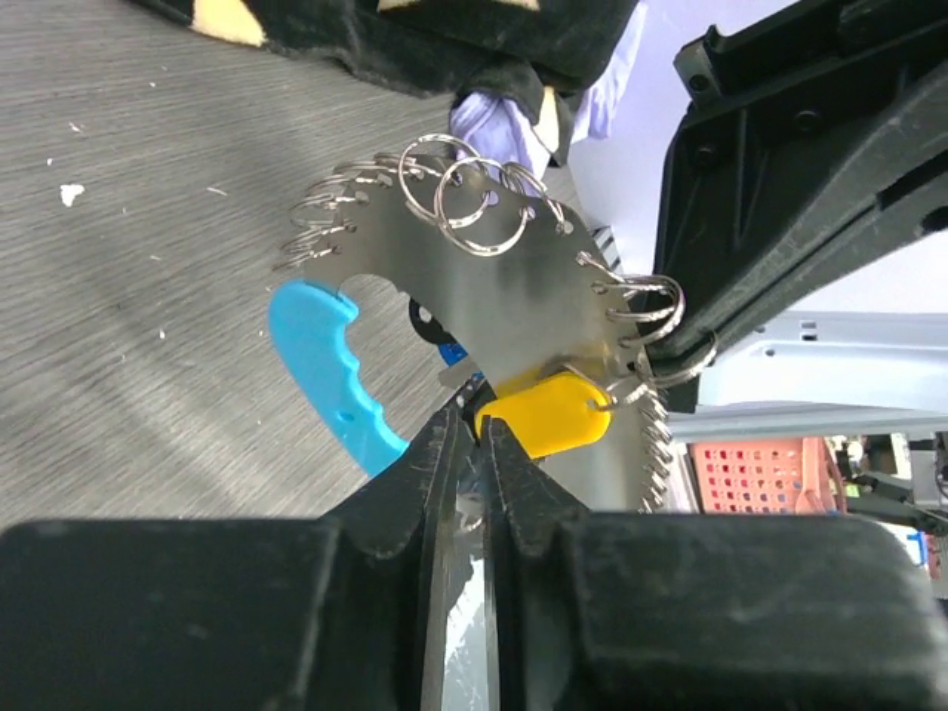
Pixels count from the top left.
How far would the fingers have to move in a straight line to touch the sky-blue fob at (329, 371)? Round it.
2 inches.

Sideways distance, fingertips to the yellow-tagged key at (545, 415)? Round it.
Right: 1 inch.

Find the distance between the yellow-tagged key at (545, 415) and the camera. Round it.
7 inches.

